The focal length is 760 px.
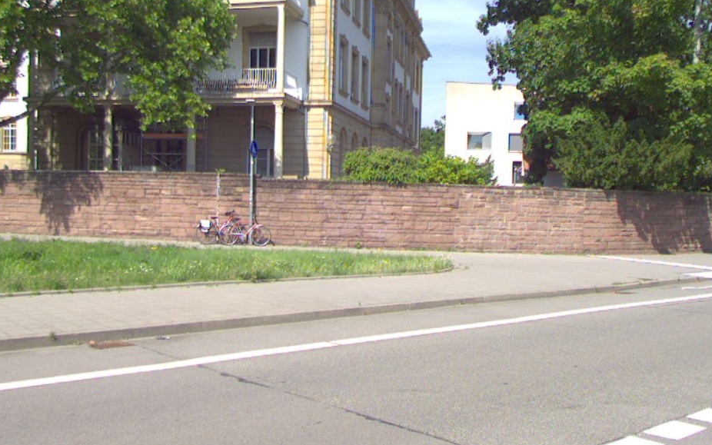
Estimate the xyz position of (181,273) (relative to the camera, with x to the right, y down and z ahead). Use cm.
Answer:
(-306, 87, 1319)

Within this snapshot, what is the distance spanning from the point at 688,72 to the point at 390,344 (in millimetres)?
21752

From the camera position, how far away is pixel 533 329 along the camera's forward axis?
35.0 ft

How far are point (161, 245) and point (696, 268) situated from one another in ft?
51.6

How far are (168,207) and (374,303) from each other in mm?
15130

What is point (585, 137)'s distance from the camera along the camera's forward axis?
28787 mm

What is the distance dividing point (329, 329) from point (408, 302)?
280 centimetres

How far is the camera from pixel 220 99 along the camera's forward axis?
3559cm

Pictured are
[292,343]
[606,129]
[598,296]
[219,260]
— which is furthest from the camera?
[606,129]

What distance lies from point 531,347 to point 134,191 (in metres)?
19.4

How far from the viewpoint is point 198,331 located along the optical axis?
31.8 ft

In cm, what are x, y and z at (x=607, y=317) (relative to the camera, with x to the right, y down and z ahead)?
(384, 140, 1205)

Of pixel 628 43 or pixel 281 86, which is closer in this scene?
pixel 628 43

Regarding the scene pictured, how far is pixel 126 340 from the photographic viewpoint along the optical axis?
899 cm

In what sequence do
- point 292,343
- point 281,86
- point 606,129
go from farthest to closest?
point 281,86 > point 606,129 > point 292,343

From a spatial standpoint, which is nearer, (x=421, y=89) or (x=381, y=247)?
(x=381, y=247)

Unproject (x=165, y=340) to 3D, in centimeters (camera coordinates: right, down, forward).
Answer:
(-228, 136, 899)

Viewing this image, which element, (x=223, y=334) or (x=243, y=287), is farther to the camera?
(x=243, y=287)

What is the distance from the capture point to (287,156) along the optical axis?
38.0 metres

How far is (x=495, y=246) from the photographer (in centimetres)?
2663

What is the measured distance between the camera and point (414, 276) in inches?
636

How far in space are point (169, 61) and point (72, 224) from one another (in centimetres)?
646

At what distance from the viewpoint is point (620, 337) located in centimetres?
1002
